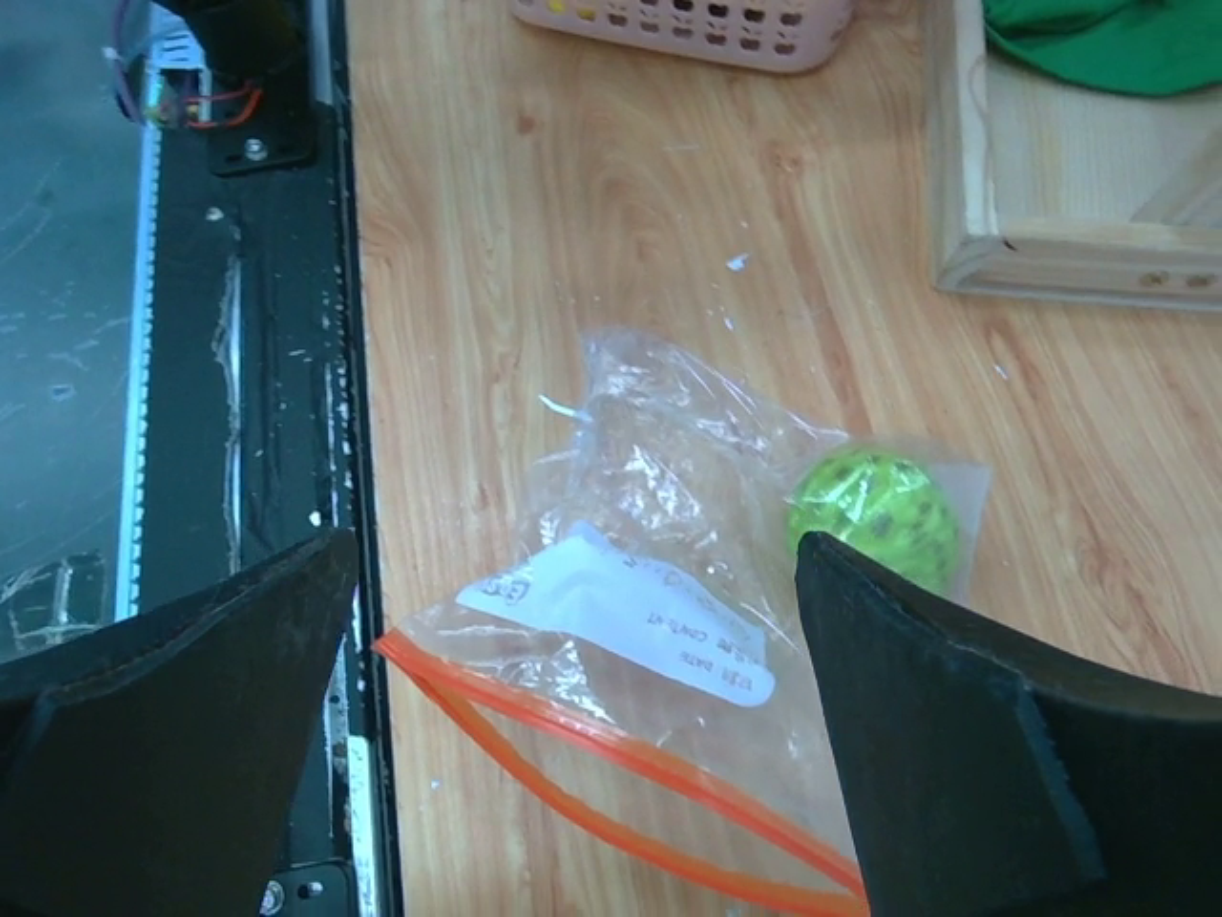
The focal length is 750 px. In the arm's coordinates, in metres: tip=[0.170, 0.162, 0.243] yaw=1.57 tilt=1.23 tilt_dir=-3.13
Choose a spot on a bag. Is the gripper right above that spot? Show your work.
Bag: at (631, 669)
Going straight down, the gripper lands at: (600, 641)
Error right in the image: about 0.012 m
Error up in the image: about -0.010 m
Image right, in the arm's axes = (cos(yaw), sin(yaw)) = (cos(1.57), sin(1.57)) = (0.001, 1.000)
Image up, in the arm's axes = (-sin(yaw), cos(yaw)) = (-1.000, 0.001)
Move = error right * image right + error up * image up = 0.012 * (0.001, 1.000) + (-0.010) * (-1.000, 0.001) = (0.010, 0.012) m
Target = tip + move = (0.170, 0.162) + (0.010, 0.012) = (0.180, 0.174) m
Distance to move = sqrt(0.010^2 + 0.012^2) = 0.016 m
Lined up (within 0.02 m)? 0.016 < 0.02, so yes
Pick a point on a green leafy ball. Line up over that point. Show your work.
Green leafy ball: at (871, 497)
Going straight down, the gripper lands at: (600, 641)
Error right in the image: about 0.113 m
Error up in the image: about 0.060 m
Image right, in the arm's axes = (cos(yaw), sin(yaw)) = (cos(1.57), sin(1.57)) = (0.001, 1.000)
Image up, in the arm's axes = (-sin(yaw), cos(yaw)) = (-1.000, 0.001)
Move = error right * image right + error up * image up = 0.113 * (0.001, 1.000) + 0.060 * (-1.000, 0.001) = (-0.060, 0.113) m
Target = tip + move = (0.170, 0.162) + (-0.060, 0.113) = (0.110, 0.275) m
Distance to move = sqrt((-0.060)^2 + 0.113^2) = 0.128 m
Lined up already (within 0.02 m)? 0.128 >= 0.02, so no
